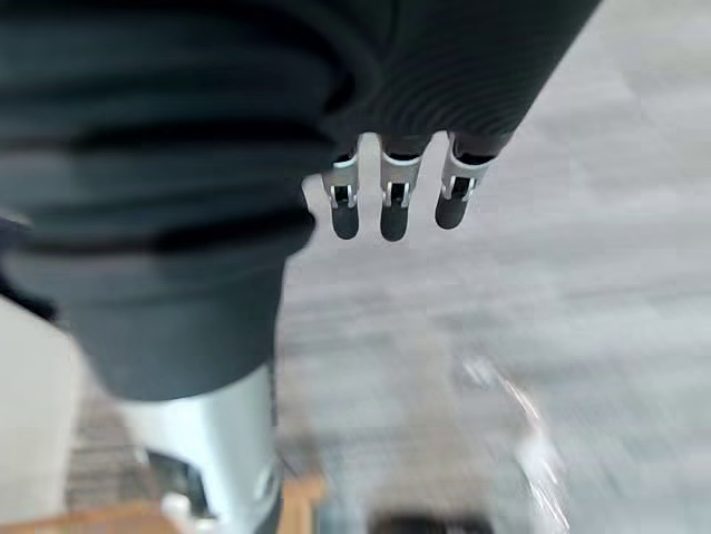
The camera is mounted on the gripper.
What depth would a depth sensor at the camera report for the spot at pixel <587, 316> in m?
0.612m
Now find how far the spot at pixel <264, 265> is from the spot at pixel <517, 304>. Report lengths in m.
0.660m
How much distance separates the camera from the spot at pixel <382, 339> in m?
0.651m
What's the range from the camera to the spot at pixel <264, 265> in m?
0.068m
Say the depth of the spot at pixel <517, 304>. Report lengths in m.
0.639m
